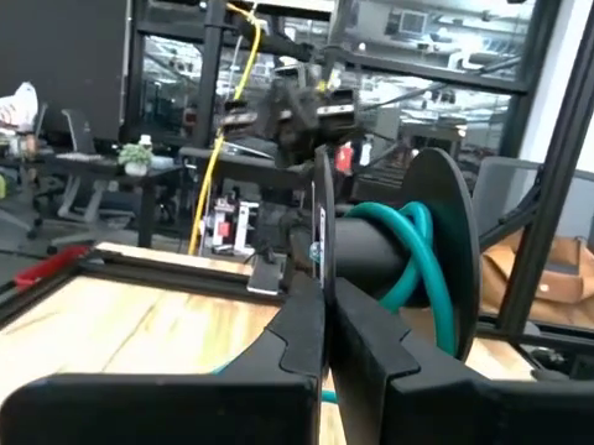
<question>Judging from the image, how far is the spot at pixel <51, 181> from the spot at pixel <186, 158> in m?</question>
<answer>2.90 meters.</answer>
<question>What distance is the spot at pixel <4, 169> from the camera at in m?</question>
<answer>2.84 meters.</answer>
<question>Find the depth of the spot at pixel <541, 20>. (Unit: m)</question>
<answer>3.18 meters.</answer>
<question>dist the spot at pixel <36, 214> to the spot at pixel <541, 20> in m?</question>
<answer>4.34 meters.</answer>
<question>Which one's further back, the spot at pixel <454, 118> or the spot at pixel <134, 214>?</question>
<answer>The spot at pixel <454, 118>.</answer>
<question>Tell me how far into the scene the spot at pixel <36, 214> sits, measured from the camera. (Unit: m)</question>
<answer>3.24 meters.</answer>
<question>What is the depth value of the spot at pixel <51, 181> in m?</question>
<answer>3.34 meters.</answer>
